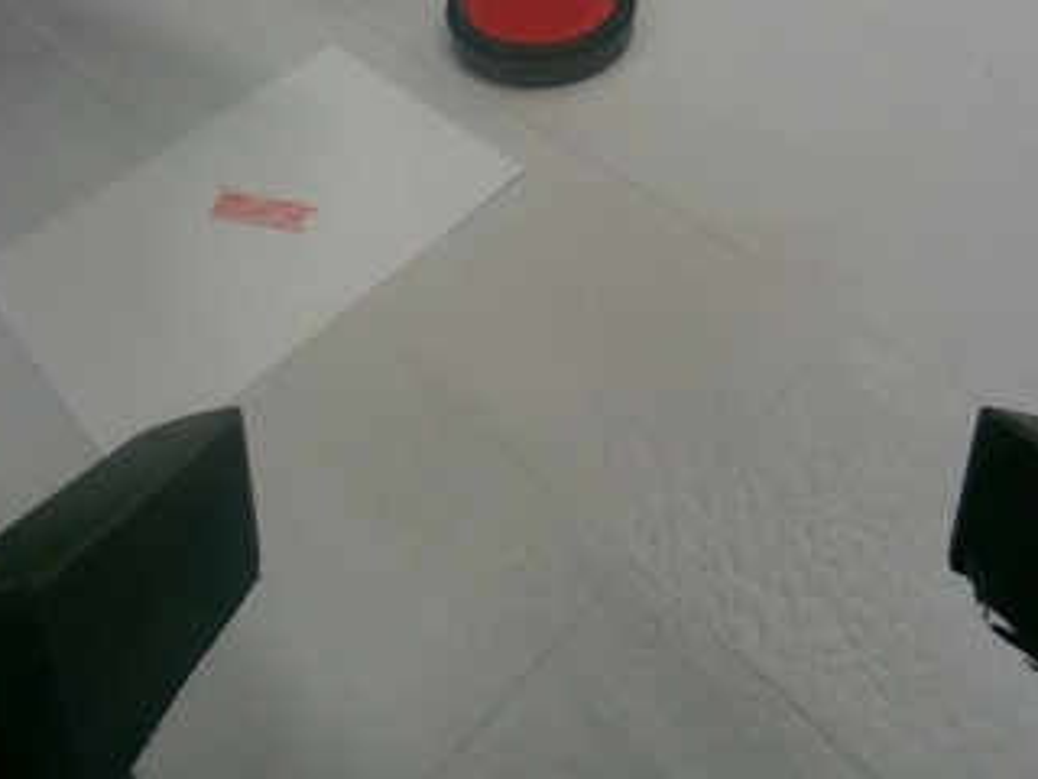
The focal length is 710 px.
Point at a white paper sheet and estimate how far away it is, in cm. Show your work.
Location: (157, 300)
Edges: (42, 372), (444, 120)
Size in the image = sqrt((444 - 42)**2 + (372 - 120)**2) = 474 px
Physical size ~ 14.7 cm
Depth = focal length * physical size / size in the image = 710 * 14.7 / 474 = 22.0 cm
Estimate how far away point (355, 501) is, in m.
0.177
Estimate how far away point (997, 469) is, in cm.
8.3
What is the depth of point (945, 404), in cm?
17.9
